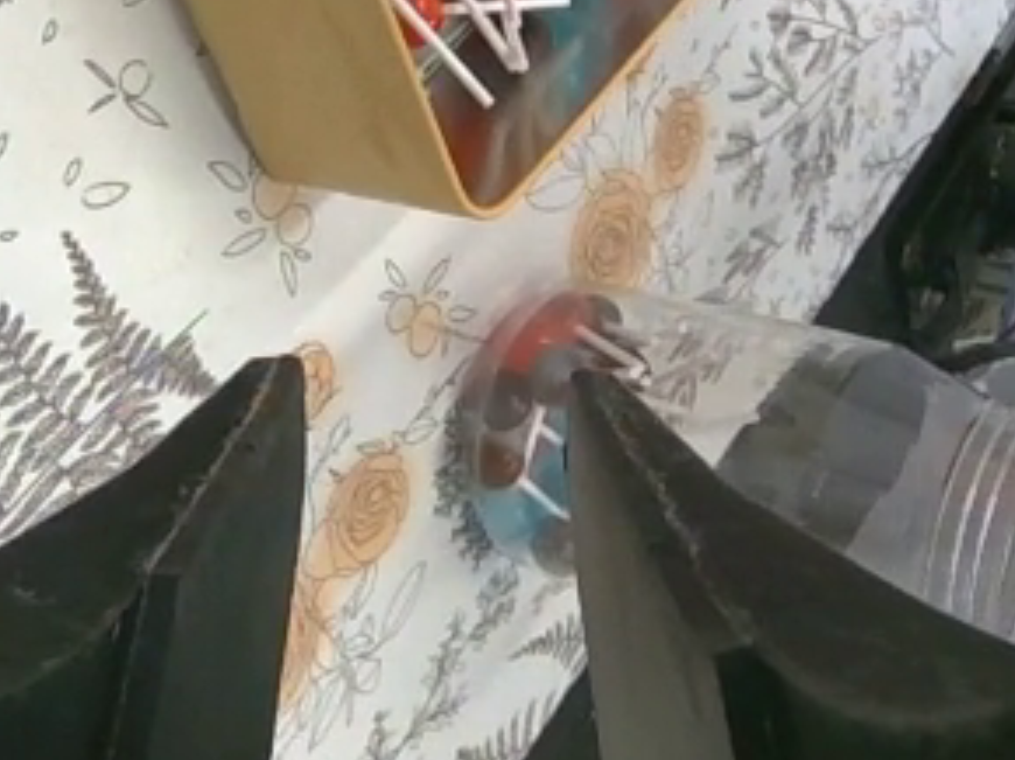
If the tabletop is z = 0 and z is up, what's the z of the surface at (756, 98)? ~0.0 cm
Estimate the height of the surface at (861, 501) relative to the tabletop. ~10.1 cm
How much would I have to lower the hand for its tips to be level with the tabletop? ~10.6 cm
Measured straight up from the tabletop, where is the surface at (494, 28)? ~2.6 cm
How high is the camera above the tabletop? ~19.7 cm
